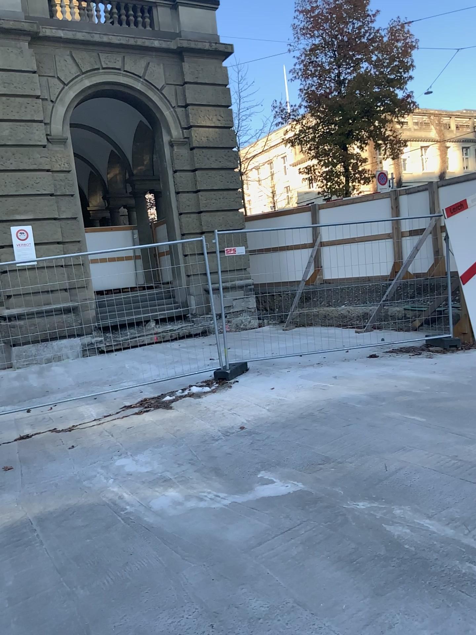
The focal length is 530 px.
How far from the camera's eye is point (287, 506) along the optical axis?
3250mm

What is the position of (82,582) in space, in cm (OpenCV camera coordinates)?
(-80, 141, 273)

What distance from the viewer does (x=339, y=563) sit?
258cm

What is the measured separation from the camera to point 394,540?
270cm

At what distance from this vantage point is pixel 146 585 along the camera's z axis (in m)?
2.61

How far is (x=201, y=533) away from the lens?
3.07 m

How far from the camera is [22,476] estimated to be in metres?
4.34

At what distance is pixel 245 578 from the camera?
8.39 feet

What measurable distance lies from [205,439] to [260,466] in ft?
2.87

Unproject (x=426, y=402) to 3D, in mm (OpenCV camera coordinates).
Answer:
(1703, 820, 4730)

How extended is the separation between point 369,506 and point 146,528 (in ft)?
4.44

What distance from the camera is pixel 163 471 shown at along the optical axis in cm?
409

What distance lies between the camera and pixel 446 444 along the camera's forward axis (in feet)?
12.5

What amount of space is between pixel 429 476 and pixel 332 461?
0.71 m

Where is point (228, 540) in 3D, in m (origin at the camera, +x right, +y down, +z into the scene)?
(-0.05, 1.28, 2.94)
